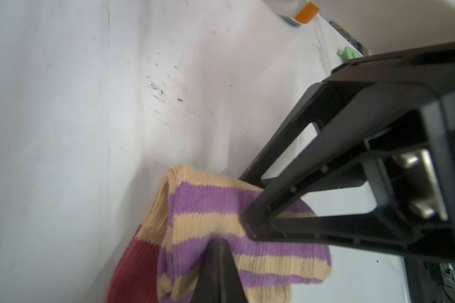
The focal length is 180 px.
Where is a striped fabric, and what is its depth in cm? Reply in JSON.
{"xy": [200, 201], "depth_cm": 8.5}
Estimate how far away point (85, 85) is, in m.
0.107
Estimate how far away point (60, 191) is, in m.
0.088
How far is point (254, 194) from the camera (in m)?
0.106
